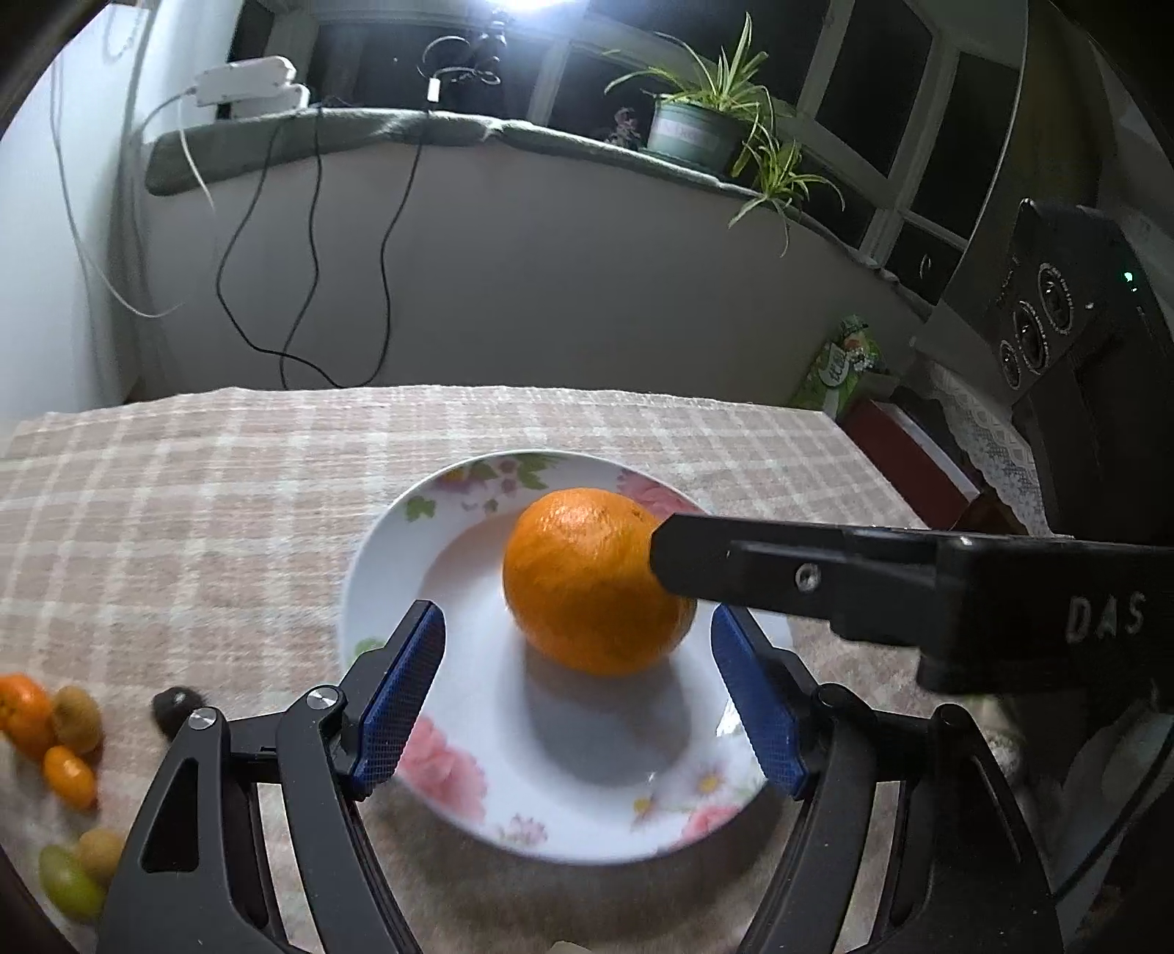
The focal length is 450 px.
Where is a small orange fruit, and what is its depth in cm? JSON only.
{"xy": [585, 597], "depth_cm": 12.6}
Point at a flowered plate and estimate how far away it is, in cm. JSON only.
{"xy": [544, 759], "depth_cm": 13.7}
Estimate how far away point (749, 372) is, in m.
0.80
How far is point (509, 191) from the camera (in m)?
0.44
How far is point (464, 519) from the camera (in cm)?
19.1
